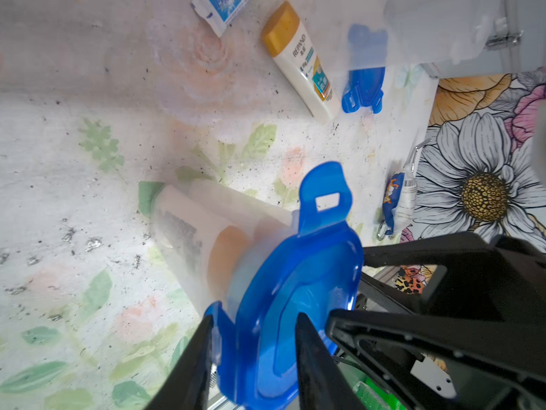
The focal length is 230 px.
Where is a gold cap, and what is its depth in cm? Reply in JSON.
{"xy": [281, 27], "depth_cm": 20.5}
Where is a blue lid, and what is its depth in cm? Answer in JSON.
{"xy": [306, 279], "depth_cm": 9.5}
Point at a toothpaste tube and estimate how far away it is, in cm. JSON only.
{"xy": [217, 17], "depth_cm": 18.1}
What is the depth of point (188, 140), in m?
0.20
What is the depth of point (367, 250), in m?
0.14
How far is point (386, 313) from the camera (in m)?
0.10
